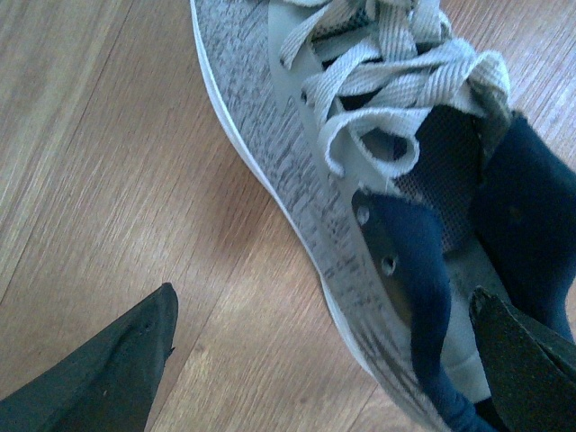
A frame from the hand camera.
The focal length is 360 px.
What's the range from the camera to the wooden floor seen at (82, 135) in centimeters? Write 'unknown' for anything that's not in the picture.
17.7 centimeters
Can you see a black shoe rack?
No
